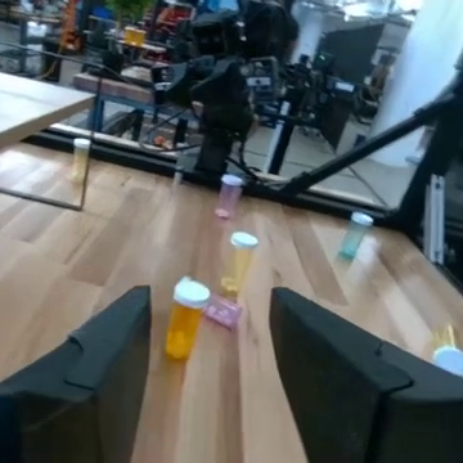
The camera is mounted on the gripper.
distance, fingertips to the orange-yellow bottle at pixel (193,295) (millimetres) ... 207
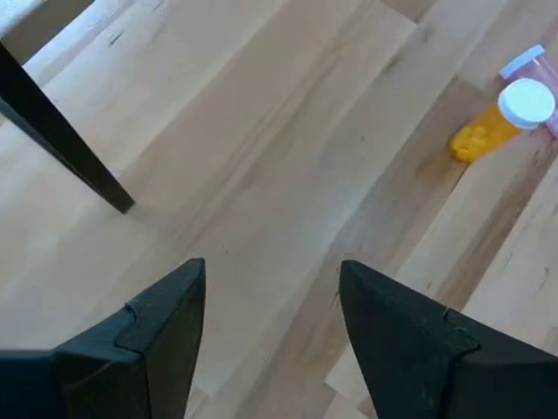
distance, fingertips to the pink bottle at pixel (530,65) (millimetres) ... 266
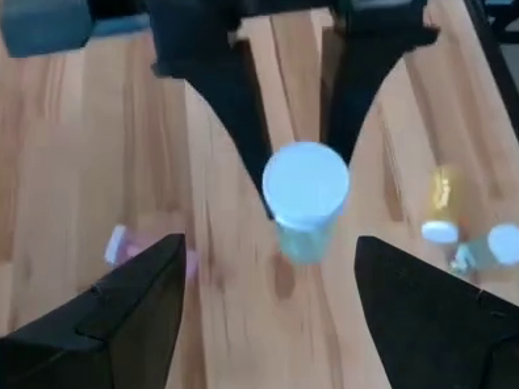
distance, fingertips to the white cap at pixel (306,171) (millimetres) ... 29
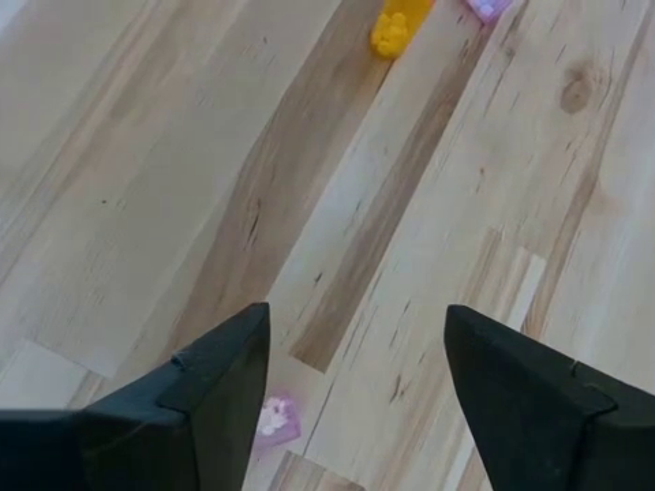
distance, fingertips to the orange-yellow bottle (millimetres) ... 197
